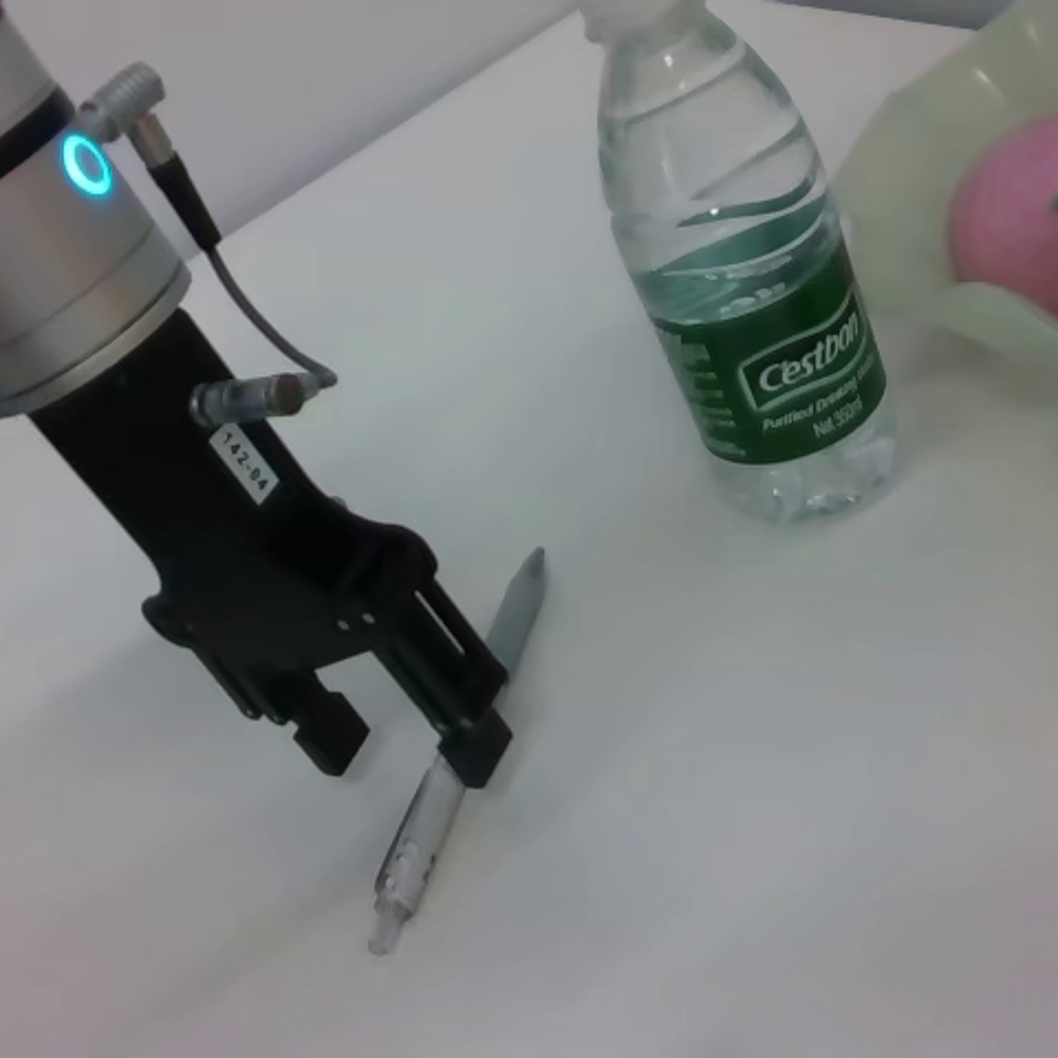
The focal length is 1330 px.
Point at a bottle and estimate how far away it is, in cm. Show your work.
Pixel: (752, 309)
Edges: (634, 283), (839, 215)
Apparent size = sqrt((839 - 634)^2 + (283 - 215)^2) = 216 px
Physical size: about 5.8 cm
Distance from the camera = focal length * physical size / apparent size = 1330 * 5.8 / 216 = 35.7 cm
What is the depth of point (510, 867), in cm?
36.3
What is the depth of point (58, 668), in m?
0.537
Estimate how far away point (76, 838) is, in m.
0.452
